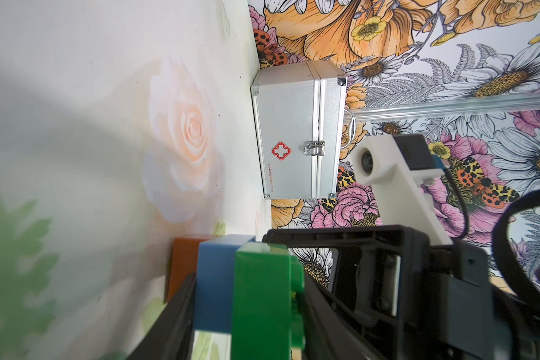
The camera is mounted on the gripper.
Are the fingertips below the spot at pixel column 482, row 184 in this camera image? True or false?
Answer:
true
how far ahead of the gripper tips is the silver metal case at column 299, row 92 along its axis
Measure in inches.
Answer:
12.6 in
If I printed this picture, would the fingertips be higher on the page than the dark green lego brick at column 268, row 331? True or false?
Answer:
true
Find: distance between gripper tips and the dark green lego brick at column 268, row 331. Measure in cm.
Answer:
2.8 cm
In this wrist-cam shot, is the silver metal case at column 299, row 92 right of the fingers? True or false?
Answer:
true
